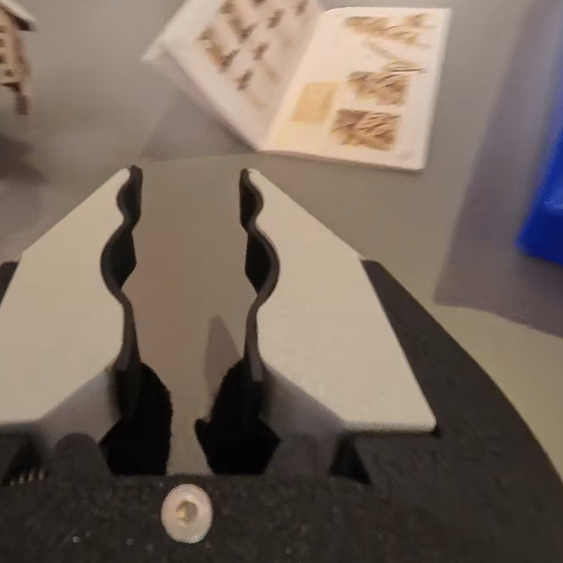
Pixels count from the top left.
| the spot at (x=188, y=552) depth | 5.0 cm. |
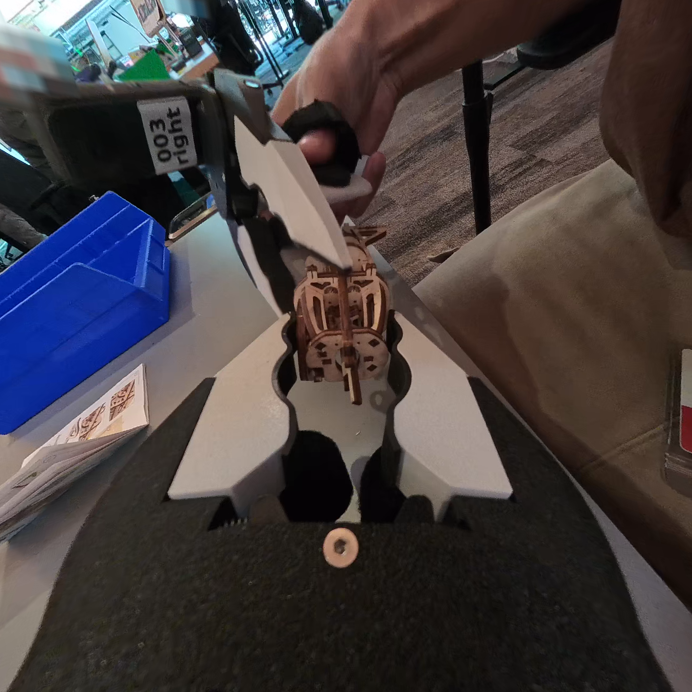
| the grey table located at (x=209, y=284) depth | 35.8 cm. |
